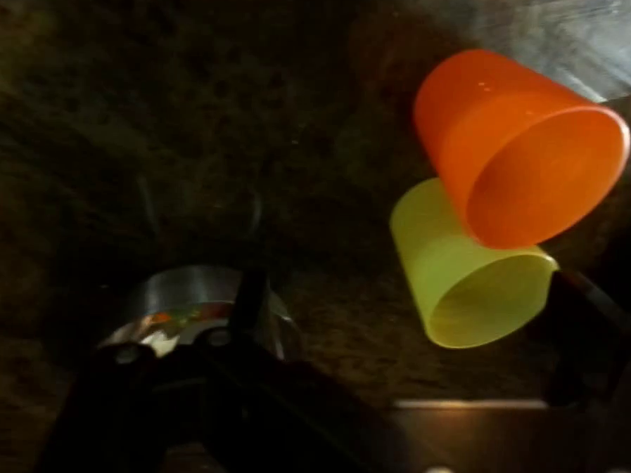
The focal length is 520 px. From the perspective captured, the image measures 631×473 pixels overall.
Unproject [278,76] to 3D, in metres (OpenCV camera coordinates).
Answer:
(-0.018, -0.079, 0.253)

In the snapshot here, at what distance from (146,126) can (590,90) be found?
256 mm

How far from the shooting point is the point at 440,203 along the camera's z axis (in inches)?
11.93

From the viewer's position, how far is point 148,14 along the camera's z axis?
0.22m

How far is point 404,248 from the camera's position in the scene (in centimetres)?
31.3

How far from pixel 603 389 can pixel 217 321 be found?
173 mm

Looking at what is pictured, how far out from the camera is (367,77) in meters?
0.27

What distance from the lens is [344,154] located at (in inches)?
11.60

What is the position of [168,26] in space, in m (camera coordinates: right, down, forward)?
(-0.064, -0.092, 0.224)

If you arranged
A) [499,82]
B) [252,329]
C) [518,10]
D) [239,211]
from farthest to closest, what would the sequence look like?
1. [239,211]
2. [518,10]
3. [499,82]
4. [252,329]

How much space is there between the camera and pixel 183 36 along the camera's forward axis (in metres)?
0.23

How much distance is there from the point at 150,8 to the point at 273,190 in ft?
0.39

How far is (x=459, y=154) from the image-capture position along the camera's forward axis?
0.23 meters

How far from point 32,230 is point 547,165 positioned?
0.891 feet

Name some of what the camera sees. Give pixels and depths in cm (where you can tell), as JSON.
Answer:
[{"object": "orange cup", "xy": [511, 141]}, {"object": "yellow-green cup", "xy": [437, 246], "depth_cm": 28.3}]

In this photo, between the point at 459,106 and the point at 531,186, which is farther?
the point at 531,186

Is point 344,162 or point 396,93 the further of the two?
point 344,162

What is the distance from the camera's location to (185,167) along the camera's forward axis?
0.897ft
